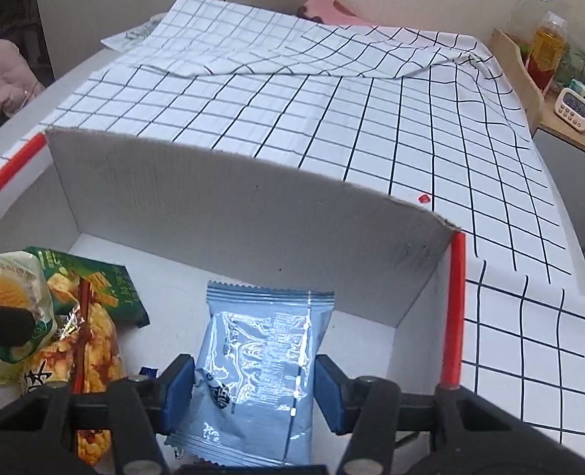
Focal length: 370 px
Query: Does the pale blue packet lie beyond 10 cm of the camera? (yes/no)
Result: yes
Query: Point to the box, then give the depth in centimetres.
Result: <212, 204>, 22.9 cm
